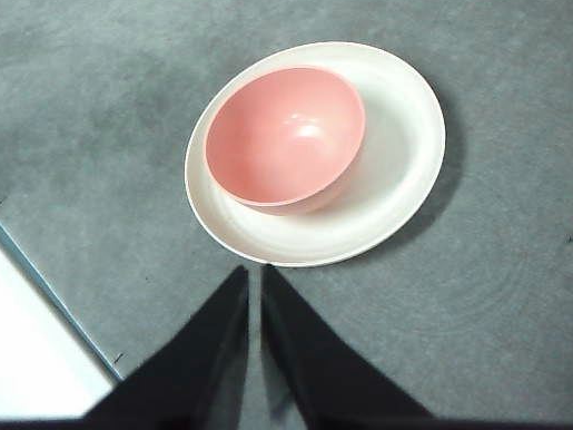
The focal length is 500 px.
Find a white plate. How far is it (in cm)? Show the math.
Pixel: (401, 157)
Edge pixels: (187, 154), (443, 154)
Size in pixels = 443 - 187 = 256 px
Actual size ≈ 20.4 cm
Depth = focal length × actual size / size in pixels = 500 × 20.4 / 256 = 39.8 cm
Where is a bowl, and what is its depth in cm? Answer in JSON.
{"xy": [284, 137], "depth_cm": 40.8}
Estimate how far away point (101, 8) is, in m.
0.62
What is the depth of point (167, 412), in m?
0.07
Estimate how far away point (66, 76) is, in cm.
57.2
